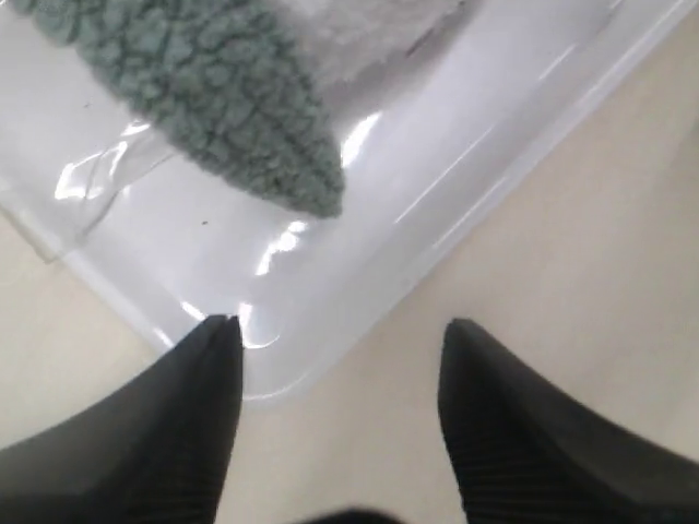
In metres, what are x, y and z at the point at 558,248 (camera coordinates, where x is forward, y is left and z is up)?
(0.201, -0.079, -0.004)

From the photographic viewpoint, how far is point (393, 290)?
0.667ft

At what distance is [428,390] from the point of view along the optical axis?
0.205 m

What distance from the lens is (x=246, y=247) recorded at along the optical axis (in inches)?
8.11

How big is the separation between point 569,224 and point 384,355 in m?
0.085

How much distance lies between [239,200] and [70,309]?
0.079 metres

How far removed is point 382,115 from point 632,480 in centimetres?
16.0

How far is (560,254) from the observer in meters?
0.201

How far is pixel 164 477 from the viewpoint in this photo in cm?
7.1

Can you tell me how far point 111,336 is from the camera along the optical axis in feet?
0.693

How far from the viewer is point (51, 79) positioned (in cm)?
20.9

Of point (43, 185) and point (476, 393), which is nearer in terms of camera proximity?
point (476, 393)

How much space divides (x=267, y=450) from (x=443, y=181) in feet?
0.405

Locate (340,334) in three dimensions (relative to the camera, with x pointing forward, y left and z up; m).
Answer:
(0.205, 0.003, -0.037)

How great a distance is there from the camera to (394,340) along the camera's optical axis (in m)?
0.205

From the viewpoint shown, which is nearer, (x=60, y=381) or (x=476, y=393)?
(x=476, y=393)

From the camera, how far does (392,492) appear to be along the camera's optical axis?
0.207 metres

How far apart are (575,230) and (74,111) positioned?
0.641 ft

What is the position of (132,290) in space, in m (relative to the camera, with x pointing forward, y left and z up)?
(0.210, 0.083, -0.021)

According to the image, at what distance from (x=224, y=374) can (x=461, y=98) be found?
0.459ft
